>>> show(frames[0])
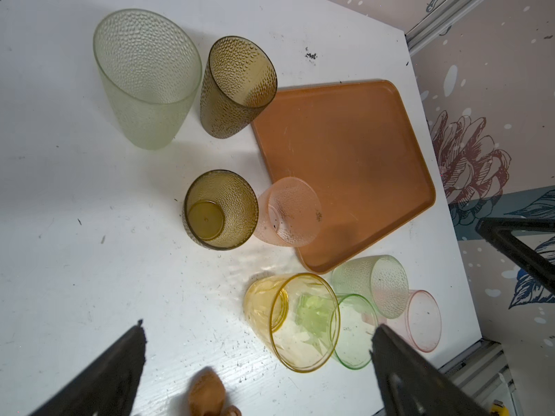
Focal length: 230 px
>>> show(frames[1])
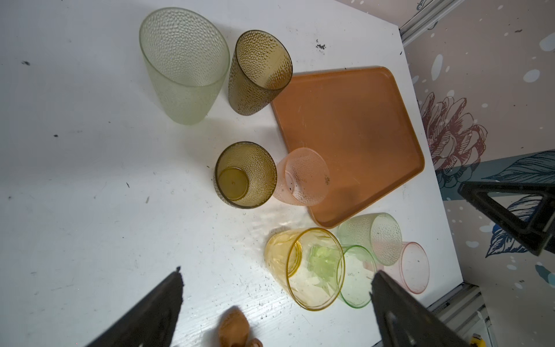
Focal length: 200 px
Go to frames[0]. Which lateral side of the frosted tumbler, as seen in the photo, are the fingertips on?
right
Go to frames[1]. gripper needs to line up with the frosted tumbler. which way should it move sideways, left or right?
left
